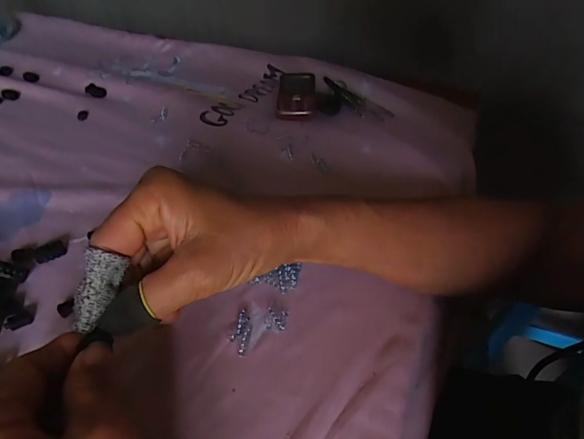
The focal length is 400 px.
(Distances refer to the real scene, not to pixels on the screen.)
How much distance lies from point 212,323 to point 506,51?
2.016ft

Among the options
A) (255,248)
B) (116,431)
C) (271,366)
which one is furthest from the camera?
(271,366)

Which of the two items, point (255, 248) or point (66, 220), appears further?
point (66, 220)

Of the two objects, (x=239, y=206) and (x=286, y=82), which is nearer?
(x=239, y=206)

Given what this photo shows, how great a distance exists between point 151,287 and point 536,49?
65.9 cm

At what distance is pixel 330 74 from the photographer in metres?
0.56

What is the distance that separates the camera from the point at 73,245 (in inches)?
12.96

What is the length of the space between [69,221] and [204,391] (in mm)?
208

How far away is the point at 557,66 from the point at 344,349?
606 millimetres

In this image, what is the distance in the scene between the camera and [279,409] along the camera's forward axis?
0.23m

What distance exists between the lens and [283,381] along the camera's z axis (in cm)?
24.7

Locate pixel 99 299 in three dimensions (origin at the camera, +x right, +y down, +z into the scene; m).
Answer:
(-0.099, 0.041, 0.204)

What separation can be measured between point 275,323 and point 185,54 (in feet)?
1.68

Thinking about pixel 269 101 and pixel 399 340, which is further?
pixel 269 101

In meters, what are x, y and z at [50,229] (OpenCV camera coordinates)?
(-0.207, 0.009, 0.341)

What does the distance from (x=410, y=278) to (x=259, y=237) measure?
0.12 meters

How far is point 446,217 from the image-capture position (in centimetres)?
27.0

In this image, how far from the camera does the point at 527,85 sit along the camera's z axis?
2.058ft

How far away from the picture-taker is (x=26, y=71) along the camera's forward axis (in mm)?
576

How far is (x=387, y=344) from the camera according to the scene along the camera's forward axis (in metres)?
0.27

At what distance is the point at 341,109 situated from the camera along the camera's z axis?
0.52m

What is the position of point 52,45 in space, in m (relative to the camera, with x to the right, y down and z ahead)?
(-0.371, -0.269, 0.615)

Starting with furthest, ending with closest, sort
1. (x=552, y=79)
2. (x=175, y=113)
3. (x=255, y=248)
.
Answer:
1. (x=552, y=79)
2. (x=175, y=113)
3. (x=255, y=248)
